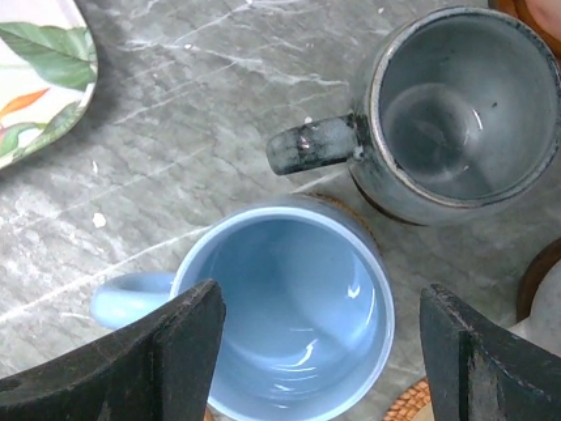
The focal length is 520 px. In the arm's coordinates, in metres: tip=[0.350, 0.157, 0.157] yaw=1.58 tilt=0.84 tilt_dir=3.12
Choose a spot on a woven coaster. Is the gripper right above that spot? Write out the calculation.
Woven coaster: pixel (413, 398)
Going straight down, the gripper lands at: (327, 252)
Gap right in the image ≈ 0.050 m
Gap up in the image ≈ -0.086 m
Image right, in the arm's axes = (cos(yaw), sin(yaw)) = (cos(1.58), sin(1.58)) = (-0.009, 1.000)
Image up, in the arm's axes = (-sin(yaw), cos(yaw)) = (-1.000, -0.009)
Move = gap right × image right + gap up × image up = 0.050 × (-0.009, 1.000) + (-0.086) × (-1.000, -0.009) = (0.086, 0.051) m
New position = tip + move = (0.350, 0.157) + (0.086, 0.051) = (0.436, 0.208) m
Length of the move = √(0.086² + 0.051²) = 0.100 m
Lined up (within 0.02 m)? 0.100 ≥ 0.02, so no
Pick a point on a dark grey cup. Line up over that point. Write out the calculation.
Dark grey cup: pixel (454, 126)
Going straight down, the gripper lands at: (327, 252)
Gap right in the image ≈ 0.070 m
Gap up in the image ≈ 0.069 m
Image right, in the arm's axes = (cos(yaw), sin(yaw)) = (cos(1.58), sin(1.58)) = (-0.009, 1.000)
Image up, in the arm's axes = (-sin(yaw), cos(yaw)) = (-1.000, -0.009)
Move = gap right × image right + gap up × image up = 0.070 × (-0.009, 1.000) + 0.069 × (-1.000, -0.009) = (-0.070, 0.069) m
New position = tip + move = (0.350, 0.157) + (-0.070, 0.069) = (0.280, 0.226) m
Length of the move = √((-0.070)² + 0.069²) = 0.098 m
Lined up to begin with (within 0.02 m)? 0.098 ≥ 0.02, so no
